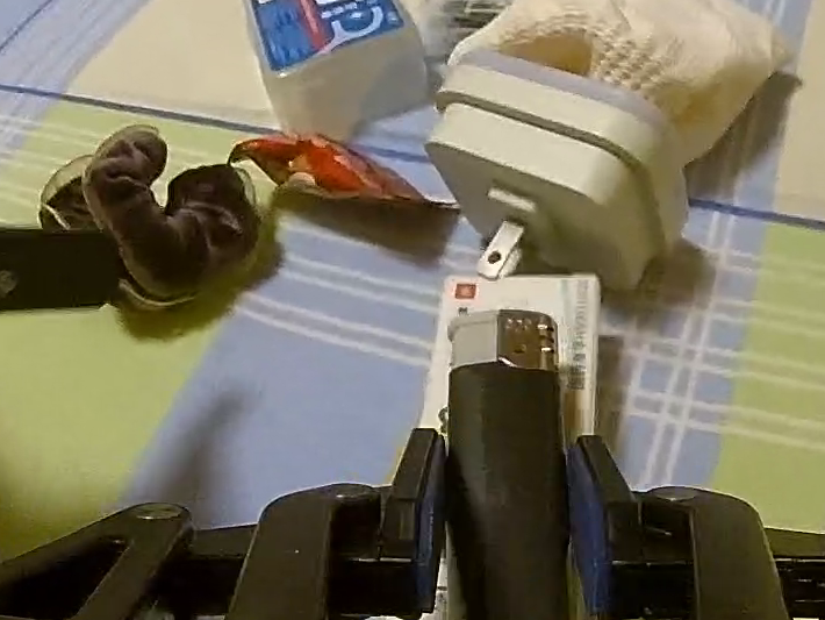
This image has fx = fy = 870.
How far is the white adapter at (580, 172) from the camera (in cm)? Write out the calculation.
True size ≈ 6.6 cm
Opposite edges: (431, 159), (684, 182)
Apparent size = √((684 − 431)² + (182 − 159)²) = 254 px
Distance = focal length × true size / apparent size = 870 × 6.6 / 254 = 22.6 cm
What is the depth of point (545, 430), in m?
0.141
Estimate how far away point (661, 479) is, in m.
0.206
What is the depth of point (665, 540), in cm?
9.8
